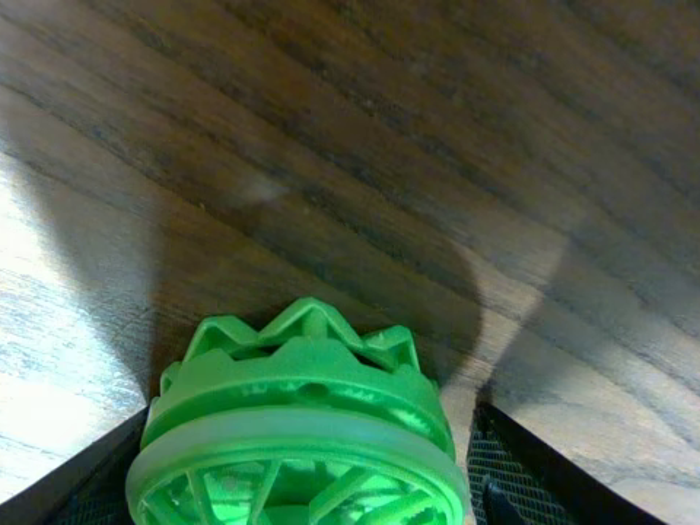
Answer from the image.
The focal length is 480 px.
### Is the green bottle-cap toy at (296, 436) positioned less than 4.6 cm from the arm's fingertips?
yes

